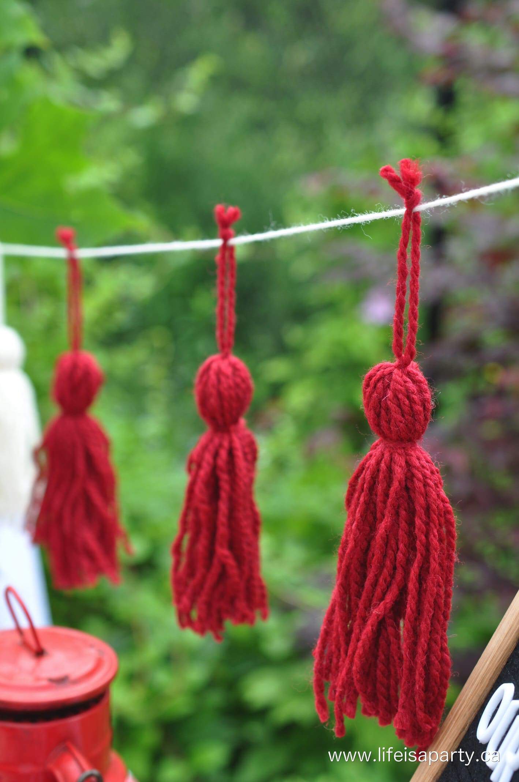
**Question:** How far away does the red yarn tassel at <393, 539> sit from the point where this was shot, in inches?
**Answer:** 13.9 inches

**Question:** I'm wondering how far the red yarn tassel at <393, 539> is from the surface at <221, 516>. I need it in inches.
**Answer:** 3.3 inches

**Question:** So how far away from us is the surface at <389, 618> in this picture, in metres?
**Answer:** 0.356 metres

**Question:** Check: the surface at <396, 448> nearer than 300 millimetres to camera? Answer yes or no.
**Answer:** No

